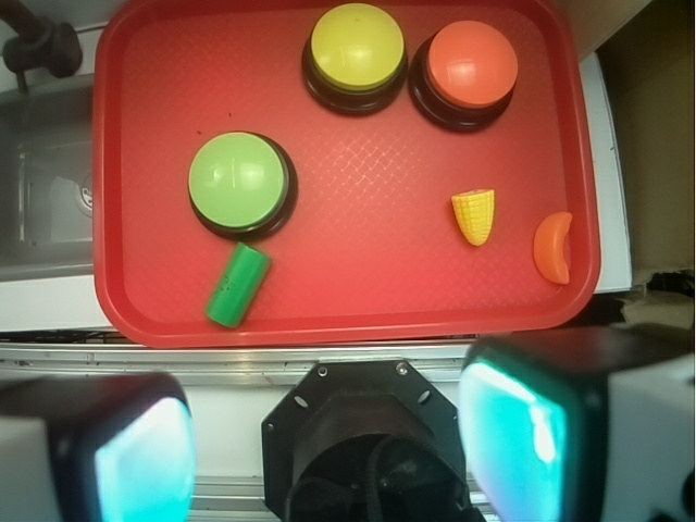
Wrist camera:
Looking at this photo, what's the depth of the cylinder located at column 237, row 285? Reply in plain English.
Depth: 269 millimeters.
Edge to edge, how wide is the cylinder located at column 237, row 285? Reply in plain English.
Approximately 29 millimeters.
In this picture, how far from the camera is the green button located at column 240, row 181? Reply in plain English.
Looks like 265 millimeters.
